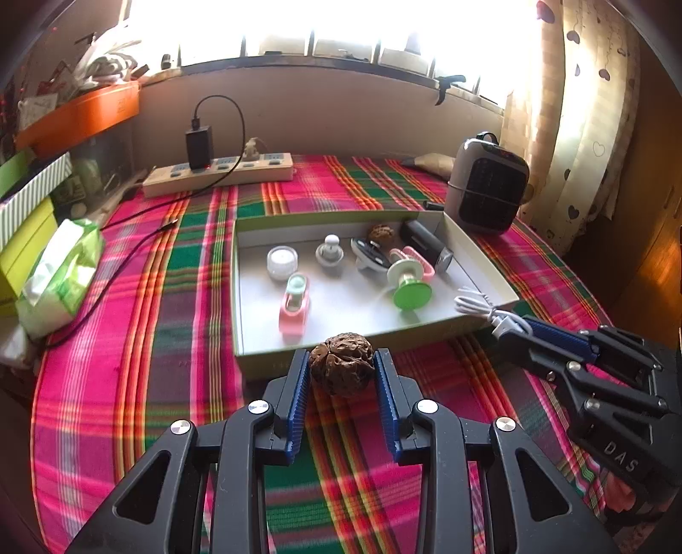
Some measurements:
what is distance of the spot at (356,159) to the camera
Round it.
50 cm

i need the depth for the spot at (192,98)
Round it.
36 cm

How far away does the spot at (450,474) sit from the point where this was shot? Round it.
5 cm

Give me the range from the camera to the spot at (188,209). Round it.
30 cm

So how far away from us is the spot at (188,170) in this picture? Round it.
34 cm

